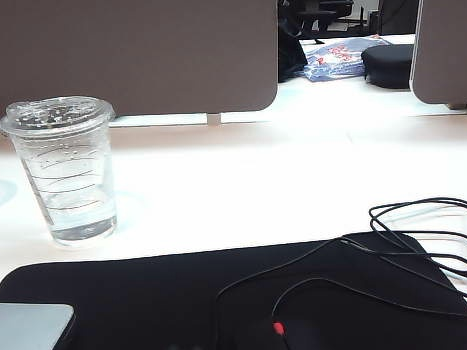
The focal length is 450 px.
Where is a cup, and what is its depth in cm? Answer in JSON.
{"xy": [58, 134], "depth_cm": 37.8}
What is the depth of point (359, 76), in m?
0.96
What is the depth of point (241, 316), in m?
0.33
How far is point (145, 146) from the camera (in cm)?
66.6
